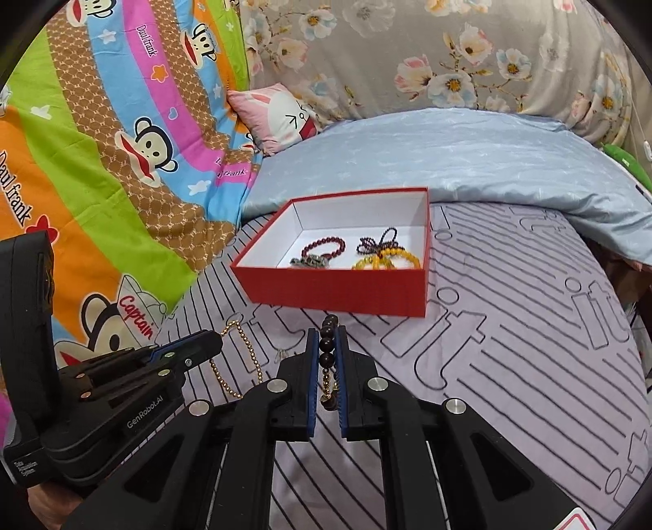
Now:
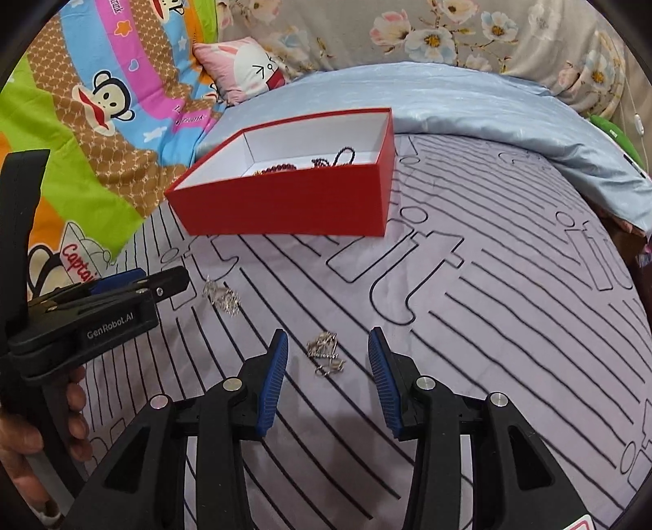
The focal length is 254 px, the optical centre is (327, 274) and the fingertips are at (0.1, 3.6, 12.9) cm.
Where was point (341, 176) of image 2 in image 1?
[393, 276]
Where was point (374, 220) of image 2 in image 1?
[418, 306]
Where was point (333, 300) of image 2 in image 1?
[387, 371]
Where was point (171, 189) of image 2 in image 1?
[234, 264]
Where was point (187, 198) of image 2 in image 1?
[251, 275]
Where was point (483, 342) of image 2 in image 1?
[495, 400]
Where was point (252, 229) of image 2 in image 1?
[313, 305]
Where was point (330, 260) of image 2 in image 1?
[383, 339]
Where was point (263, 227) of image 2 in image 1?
[323, 305]
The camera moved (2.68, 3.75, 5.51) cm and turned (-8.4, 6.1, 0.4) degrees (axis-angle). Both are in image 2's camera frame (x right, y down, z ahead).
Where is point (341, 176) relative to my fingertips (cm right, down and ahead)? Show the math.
Match in image 1: (393, 276)
Lens distortion: too large to triangulate
Depth ~ 16.6 cm
Right of the camera ~ 1.0 cm
Down from the camera ~ -6.8 cm
From the fingertips = (right, down, depth) - fingertips = (1.0, -6.8, 16.6) - (0.1, 3.6, 12.9) = (0.9, -10.4, 3.7) cm
Between the fingers? no
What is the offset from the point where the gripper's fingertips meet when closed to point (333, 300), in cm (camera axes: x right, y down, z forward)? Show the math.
Match in image 1: (387, 371)
Lens distortion: too large to triangulate
Depth ~ 17.4 cm
Right of the camera = (x - centre x) * depth / focal length = (333 - 327) * 17.4 / 254 = 0.4 cm
Down from the camera = (y - centre y) * depth / focal length = (300 - 274) * 17.4 / 254 = 1.8 cm
From the fingertips = (right, down, depth) - fingertips = (0.4, 1.8, 17.4) - (0.1, 3.6, 12.9) = (0.3, -1.8, 4.5) cm
Between the fingers? no
